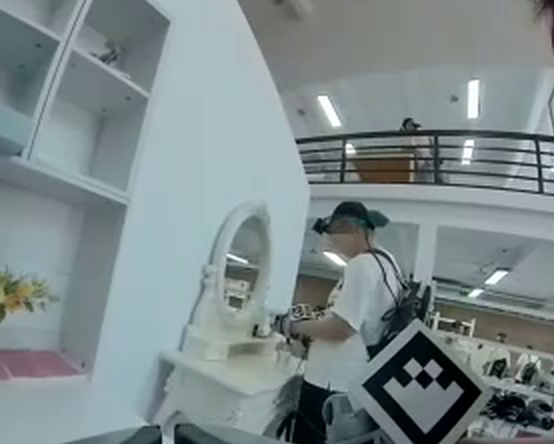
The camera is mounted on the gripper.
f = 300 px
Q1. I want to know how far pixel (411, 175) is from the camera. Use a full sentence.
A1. Pixel (411, 175) sits 452.6 centimetres from the camera.

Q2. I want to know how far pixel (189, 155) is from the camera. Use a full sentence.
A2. Pixel (189, 155) sits 129.0 centimetres from the camera.

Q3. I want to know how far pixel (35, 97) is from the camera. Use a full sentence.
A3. Pixel (35, 97) sits 52.5 centimetres from the camera.

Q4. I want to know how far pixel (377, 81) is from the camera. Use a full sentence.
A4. Pixel (377, 81) sits 559.6 centimetres from the camera.

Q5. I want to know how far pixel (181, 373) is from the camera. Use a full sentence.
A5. Pixel (181, 373) sits 111.0 centimetres from the camera.

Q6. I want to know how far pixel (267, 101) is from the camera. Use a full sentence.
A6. Pixel (267, 101) sits 197.3 centimetres from the camera.

